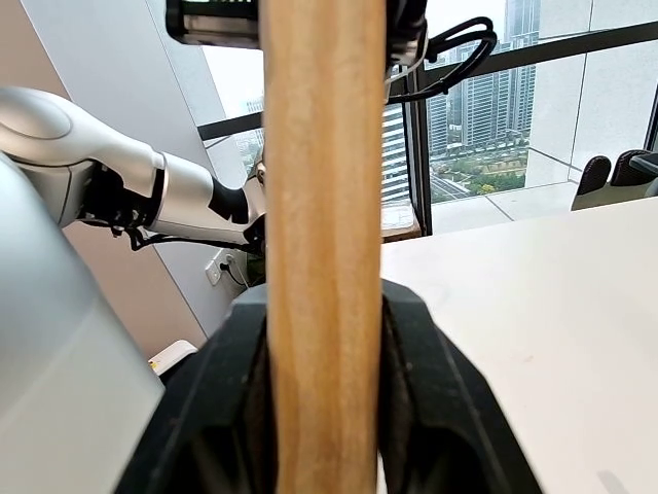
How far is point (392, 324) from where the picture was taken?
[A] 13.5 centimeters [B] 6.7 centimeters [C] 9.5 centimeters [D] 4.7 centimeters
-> [B] 6.7 centimeters
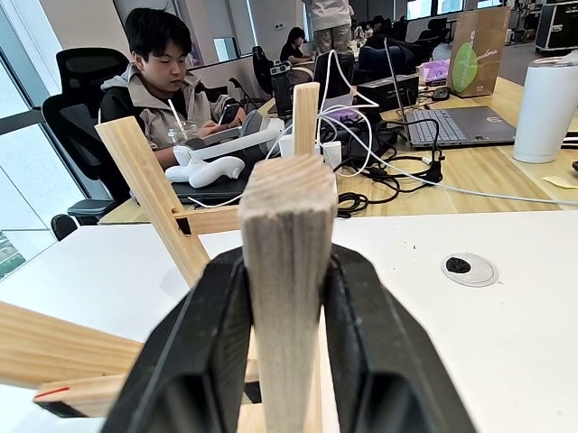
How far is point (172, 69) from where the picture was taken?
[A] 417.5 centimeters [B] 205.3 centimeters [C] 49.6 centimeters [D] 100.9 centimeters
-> [D] 100.9 centimeters
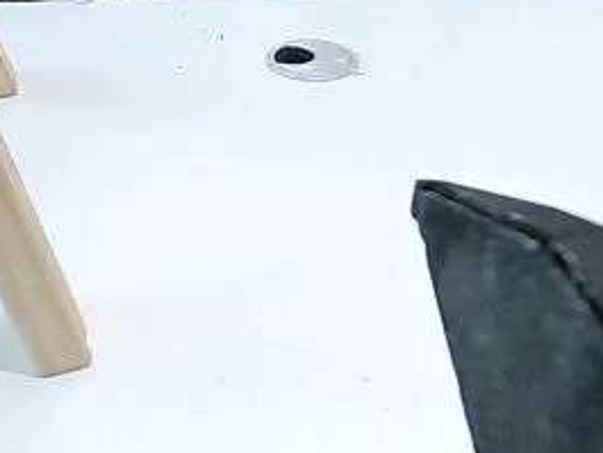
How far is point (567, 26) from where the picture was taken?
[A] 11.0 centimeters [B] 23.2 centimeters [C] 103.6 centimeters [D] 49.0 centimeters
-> [D] 49.0 centimeters
